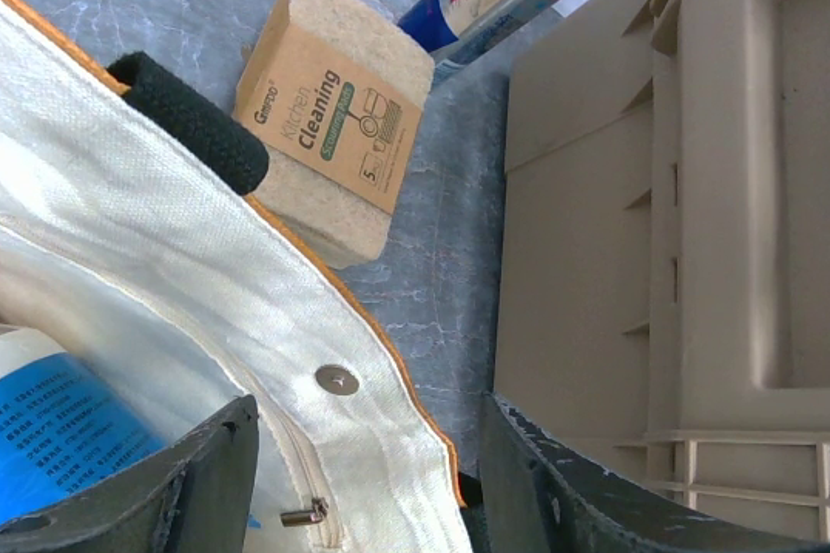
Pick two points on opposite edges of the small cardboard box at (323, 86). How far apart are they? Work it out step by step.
Real size ≈ 10.3 cm
Endpoints: (257, 49), (414, 138)
Size in pixels = √((414 − 257)² + (138 − 49)²) = 180 px
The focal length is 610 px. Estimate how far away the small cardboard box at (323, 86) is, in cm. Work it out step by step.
Depth = focal length × real size / size in pixels = 610 × 10.3 / 180 = 34.9 cm
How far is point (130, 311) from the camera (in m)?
0.19
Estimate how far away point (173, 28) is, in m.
0.35
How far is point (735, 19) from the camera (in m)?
0.25
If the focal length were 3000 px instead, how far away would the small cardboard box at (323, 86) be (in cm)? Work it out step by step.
Depth = focal length × real size / size in pixels = 3000 × 10.3 / 180 = 171.7 cm
